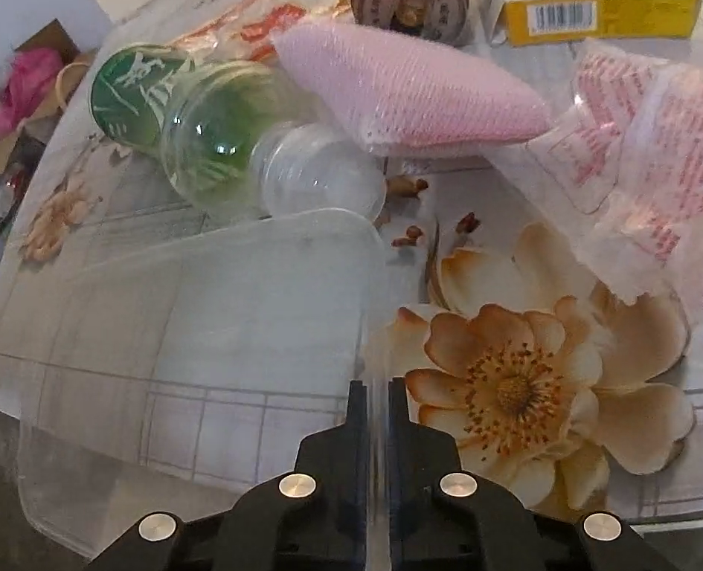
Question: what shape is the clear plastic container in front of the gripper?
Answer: it's roughly rectangular with rounded corners.

Question: How far back from the lens is the point at column 245, row 523, in cm?
Answer: It's 6.8 centimeters away.

Question: I'm trying to figure out if the point at column 597, row 533 or the green-labelled plastic bottle @ column 193, row 131 is closer to the camera. Which?
Answer: Looks like the point at column 597, row 533.

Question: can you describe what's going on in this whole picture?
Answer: a black gripper is reaching over a cluttered table covered in a flower print, with its jaws at the rim of a clear plastic container. behind that are a clear bottle with a green label lying on its side, a pink padded sponge-like thing and some crumpled see-through packaging with red print. part of a yellow box with a barcode shows at the top.

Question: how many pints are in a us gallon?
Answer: there are 8 pints in a us gallon.

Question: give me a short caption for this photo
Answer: a robot gripper at the edge of a clear plastic tub on a messy floral tabletop.

